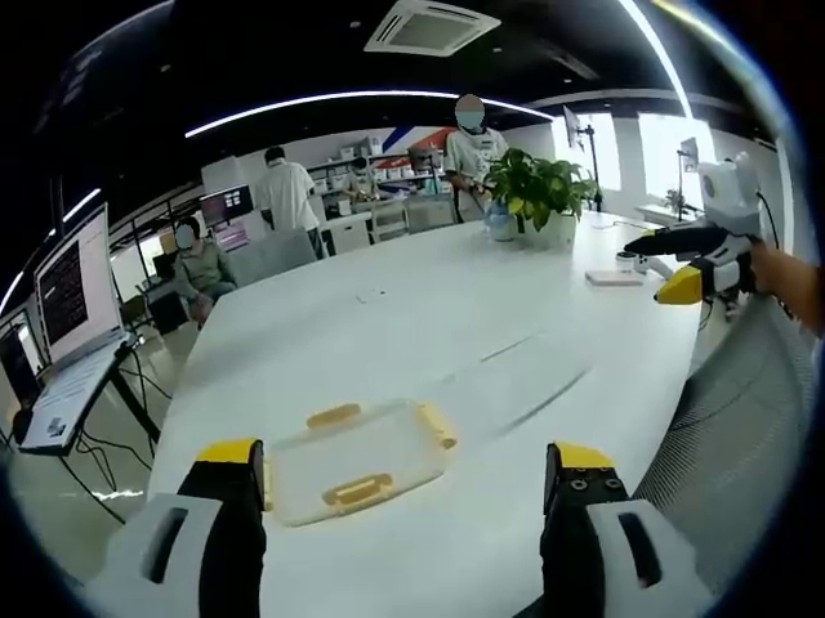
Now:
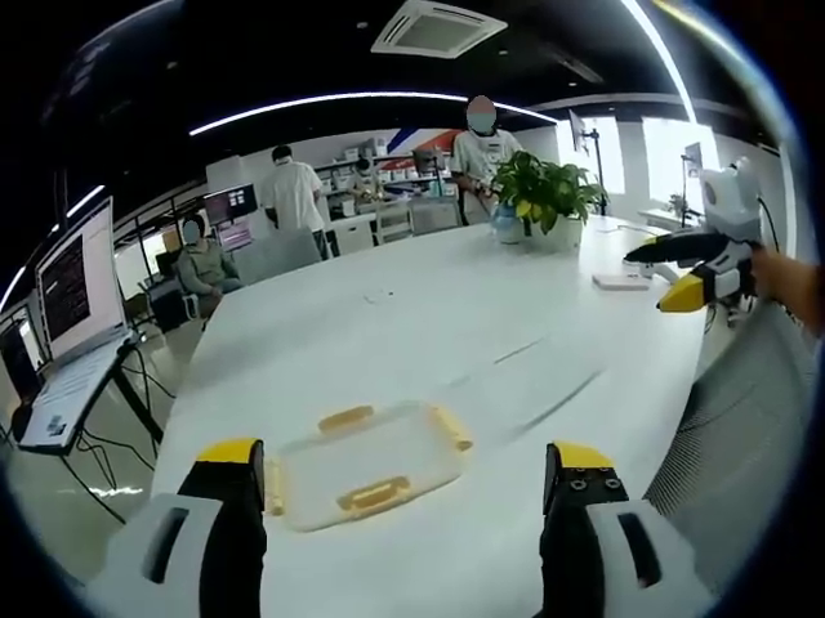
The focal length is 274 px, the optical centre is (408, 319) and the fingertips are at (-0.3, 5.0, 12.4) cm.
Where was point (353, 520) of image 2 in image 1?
[339, 516]
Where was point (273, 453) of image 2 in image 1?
[266, 451]
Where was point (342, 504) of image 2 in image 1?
[327, 499]
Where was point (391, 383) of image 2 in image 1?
[381, 380]
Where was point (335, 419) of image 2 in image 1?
[322, 416]
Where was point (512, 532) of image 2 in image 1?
[507, 531]
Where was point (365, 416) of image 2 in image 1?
[352, 414]
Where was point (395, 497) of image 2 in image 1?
[378, 494]
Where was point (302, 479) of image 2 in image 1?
[291, 476]
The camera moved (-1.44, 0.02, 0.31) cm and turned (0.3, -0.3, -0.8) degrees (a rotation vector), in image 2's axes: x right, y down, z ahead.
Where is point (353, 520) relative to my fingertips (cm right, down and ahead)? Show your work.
Match in image 1: (339, 516)
Lens distortion: too large to triangulate
Estimated depth ~ 18.3 cm
Right of the camera ~ -4.6 cm
Down from the camera ~ 17.2 cm
Offset = (right, down, depth) - fingertips = (-4.6, 17.2, 18.3) - (-0.3, 5.0, 12.4) = (-4.3, 12.2, 5.9) cm
Between the fingers? no
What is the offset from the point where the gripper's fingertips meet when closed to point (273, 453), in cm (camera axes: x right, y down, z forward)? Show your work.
Match in image 1: (266, 451)
Lens distortion: too large to triangulate
Estimated depth ~ 25.6 cm
Right of the camera ~ -15.3 cm
Down from the camera ~ 15.3 cm
Offset = (right, down, depth) - fingertips = (-15.3, 15.3, 25.6) - (-0.3, 5.0, 12.4) = (-15.0, 10.3, 13.2) cm
Between the fingers? no
